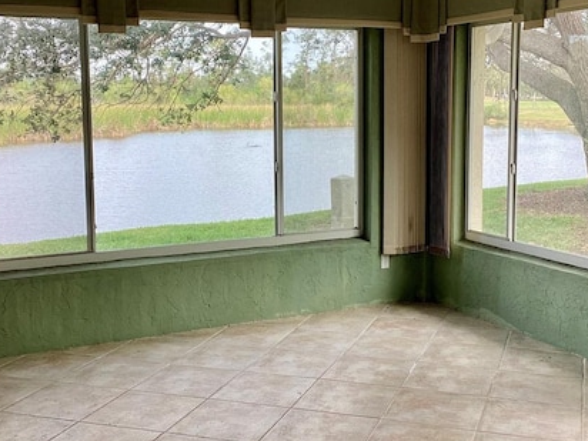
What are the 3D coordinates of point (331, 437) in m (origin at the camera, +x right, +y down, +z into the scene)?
(0.18, 1.04, 3.57)

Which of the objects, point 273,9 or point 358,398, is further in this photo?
point 273,9

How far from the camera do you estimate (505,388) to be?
414cm

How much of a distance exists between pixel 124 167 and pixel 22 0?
124 centimetres

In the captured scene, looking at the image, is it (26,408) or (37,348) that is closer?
(26,408)

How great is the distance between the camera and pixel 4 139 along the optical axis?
463 centimetres

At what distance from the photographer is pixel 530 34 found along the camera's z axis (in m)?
4.93

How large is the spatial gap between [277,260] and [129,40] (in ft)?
6.16

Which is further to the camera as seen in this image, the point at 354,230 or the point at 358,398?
the point at 354,230

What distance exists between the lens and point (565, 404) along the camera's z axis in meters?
3.91

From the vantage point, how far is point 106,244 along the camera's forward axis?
198 inches

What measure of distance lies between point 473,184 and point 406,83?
3.05 ft

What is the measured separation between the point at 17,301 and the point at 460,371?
110 inches

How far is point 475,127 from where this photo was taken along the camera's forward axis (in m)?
5.53

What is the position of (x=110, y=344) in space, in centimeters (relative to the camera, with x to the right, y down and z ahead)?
(-122, 82, 495)

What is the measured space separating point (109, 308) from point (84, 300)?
172 millimetres

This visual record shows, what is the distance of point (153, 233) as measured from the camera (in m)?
5.17

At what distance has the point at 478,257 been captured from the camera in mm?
5430

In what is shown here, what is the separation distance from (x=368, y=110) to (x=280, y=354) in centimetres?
203

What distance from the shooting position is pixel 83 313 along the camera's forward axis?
192 inches

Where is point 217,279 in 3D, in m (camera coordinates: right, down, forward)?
(-0.54, 0.41, 5.24)

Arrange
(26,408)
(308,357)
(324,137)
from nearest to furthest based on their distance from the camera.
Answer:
(26,408) < (308,357) < (324,137)

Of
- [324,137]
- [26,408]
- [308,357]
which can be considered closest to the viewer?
[26,408]
